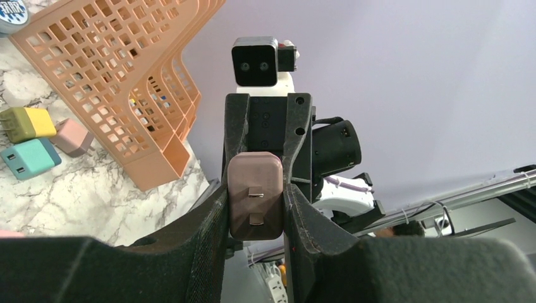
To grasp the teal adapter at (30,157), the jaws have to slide left.
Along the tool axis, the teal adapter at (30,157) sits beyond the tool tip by 13.3 centimetres.
